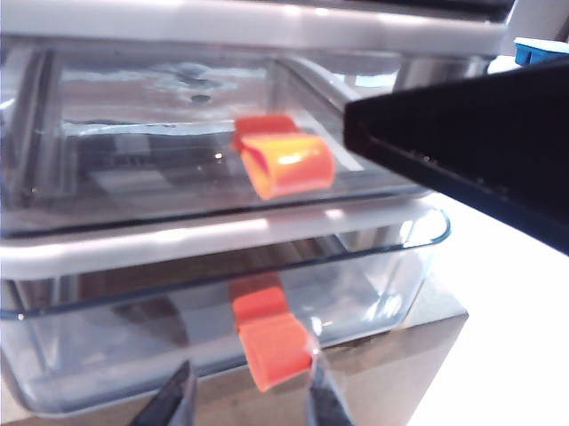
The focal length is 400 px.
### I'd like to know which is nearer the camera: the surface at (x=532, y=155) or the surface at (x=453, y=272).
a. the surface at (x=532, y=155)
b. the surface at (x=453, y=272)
a

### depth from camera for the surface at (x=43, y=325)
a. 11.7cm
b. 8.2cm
a

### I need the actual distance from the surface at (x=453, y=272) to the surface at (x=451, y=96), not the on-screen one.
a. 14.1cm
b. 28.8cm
b

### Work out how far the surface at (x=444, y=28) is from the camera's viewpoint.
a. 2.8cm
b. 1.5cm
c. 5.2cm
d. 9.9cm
d

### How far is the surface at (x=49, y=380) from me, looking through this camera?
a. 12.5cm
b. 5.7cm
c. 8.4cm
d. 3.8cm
a

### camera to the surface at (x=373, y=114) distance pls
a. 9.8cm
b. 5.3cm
a

